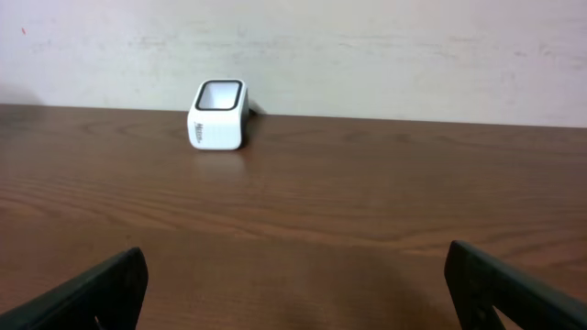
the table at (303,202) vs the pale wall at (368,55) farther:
pale wall
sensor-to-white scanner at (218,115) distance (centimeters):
46.1
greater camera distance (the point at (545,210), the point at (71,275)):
point at (545,210)
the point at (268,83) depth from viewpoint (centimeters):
58.1
